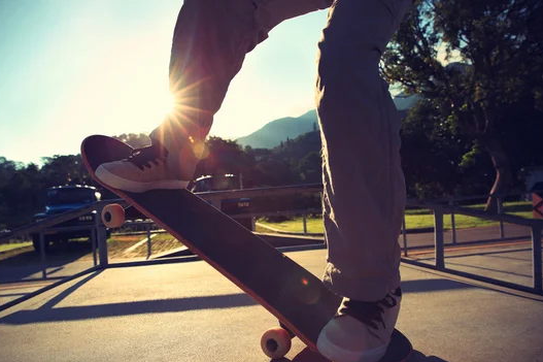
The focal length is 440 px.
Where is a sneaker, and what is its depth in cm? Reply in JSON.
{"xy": [146, 170], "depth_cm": 98.5}
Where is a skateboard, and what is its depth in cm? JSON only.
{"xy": [236, 259], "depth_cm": 86.7}
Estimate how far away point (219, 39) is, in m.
0.943
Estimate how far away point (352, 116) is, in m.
0.652
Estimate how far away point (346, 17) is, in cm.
67.3
